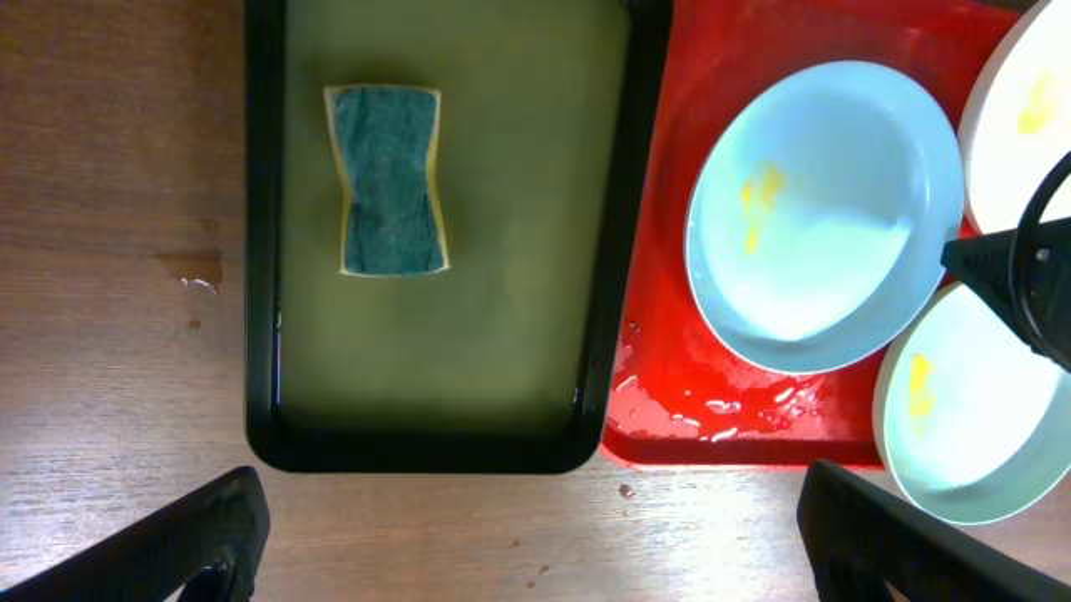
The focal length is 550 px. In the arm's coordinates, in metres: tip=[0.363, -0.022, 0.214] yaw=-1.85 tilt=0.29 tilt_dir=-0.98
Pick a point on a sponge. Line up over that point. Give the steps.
Sponge: at (380, 116)
Going straight down, the gripper lands at: (461, 271)
Gap right in the picture ≈ -0.037 m
Gap up in the picture ≈ 0.081 m
Picture right, in the arm's axes = (cos(yaw), sin(yaw)) = (cos(-1.85), sin(-1.85)) = (-0.276, -0.961)
Picture up, in the arm's axes = (-sin(yaw), cos(yaw)) = (0.961, -0.276)
Move = gap right · picture right + gap up · picture up = -0.037 · (-0.276, -0.961) + 0.081 · (0.961, -0.276) = (0.088, 0.013) m
New position = tip + move = (0.363, -0.022) + (0.088, 0.013) = (0.451, -0.009) m
Length of the move = √(0.088² + 0.013²) = 0.089 m
Lined up to begin with (within 0.02 m)? 0.089 ≥ 0.02, so no
